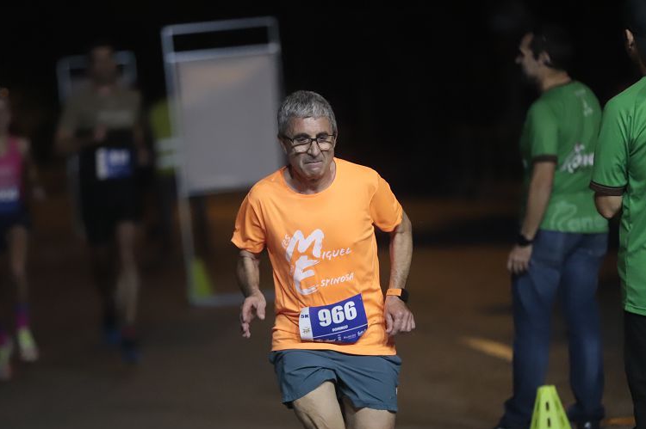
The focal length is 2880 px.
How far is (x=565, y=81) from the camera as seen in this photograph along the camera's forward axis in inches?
560

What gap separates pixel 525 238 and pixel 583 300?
665 mm

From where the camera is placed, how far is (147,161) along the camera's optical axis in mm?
22766

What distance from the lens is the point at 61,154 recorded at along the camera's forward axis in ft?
70.3

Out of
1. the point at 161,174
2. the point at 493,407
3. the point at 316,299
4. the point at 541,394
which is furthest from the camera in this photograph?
the point at 161,174

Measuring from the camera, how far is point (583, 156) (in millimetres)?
14186

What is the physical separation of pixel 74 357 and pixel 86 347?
0.88m

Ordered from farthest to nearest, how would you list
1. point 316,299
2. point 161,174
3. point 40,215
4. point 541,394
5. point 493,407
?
point 40,215 > point 161,174 > point 493,407 > point 541,394 > point 316,299

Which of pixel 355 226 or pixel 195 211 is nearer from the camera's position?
pixel 355 226

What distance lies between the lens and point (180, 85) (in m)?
27.1

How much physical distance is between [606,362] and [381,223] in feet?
27.8

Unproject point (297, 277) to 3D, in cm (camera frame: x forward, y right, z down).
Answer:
(1087, -10, 24)

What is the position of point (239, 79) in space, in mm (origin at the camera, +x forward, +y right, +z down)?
(27243, -787, -1280)

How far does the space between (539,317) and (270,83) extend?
12972mm

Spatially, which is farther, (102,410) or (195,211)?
(195,211)

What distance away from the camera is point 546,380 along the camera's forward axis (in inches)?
726

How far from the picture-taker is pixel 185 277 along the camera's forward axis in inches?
1304

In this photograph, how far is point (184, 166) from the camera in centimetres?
2744

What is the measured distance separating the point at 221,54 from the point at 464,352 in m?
6.91

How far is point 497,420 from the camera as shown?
16400 millimetres

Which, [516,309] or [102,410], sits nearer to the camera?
[516,309]

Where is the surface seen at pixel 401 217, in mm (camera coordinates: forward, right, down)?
(11439, 313, 14)

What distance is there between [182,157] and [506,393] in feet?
32.9
